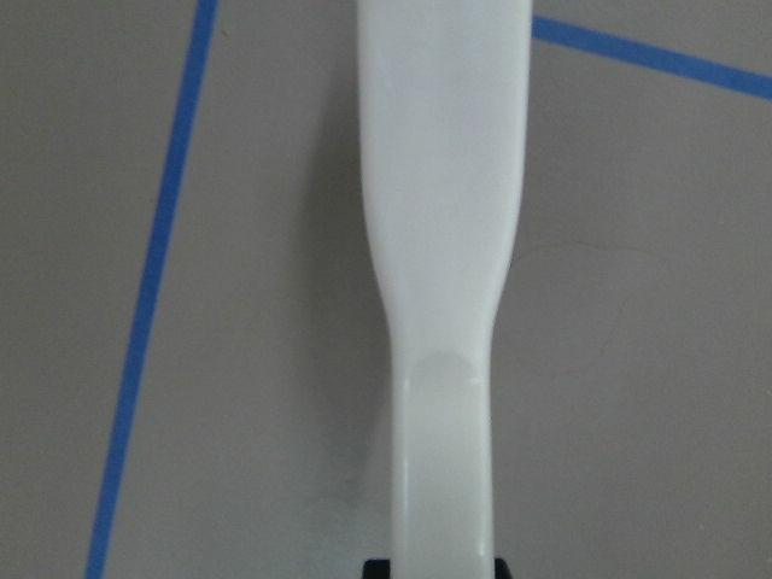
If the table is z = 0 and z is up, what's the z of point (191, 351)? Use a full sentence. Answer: Measured up from the table, point (191, 351) is at 0.0 cm.
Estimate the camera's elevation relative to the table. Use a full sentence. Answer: The camera is 28.1 cm above the table.
